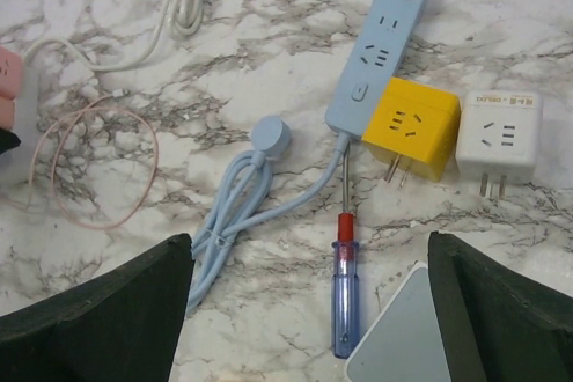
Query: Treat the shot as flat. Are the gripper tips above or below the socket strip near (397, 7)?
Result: below
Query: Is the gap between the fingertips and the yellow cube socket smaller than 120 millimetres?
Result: no
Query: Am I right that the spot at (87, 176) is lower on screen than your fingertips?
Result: no
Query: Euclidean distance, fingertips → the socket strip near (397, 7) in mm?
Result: 333 millimetres
